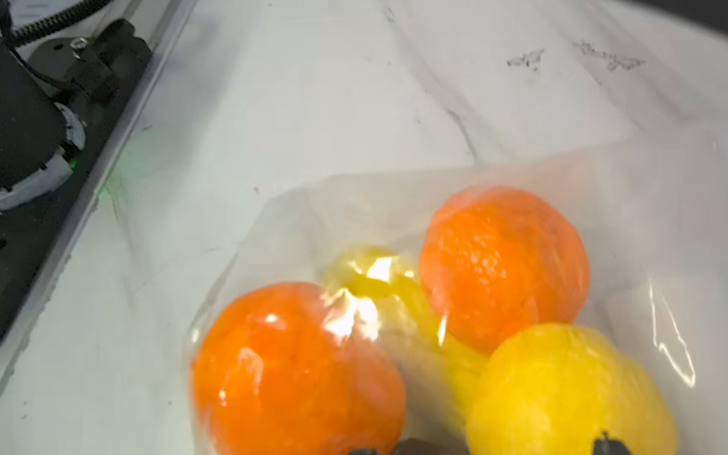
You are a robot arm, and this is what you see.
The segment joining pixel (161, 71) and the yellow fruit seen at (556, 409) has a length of 33 cm.
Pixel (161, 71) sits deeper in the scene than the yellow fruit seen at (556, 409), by 24 cm.
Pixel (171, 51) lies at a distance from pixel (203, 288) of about 18 cm.
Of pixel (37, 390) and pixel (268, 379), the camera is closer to pixel (268, 379).
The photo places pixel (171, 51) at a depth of 37 cm.
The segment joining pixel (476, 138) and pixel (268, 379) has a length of 18 cm.
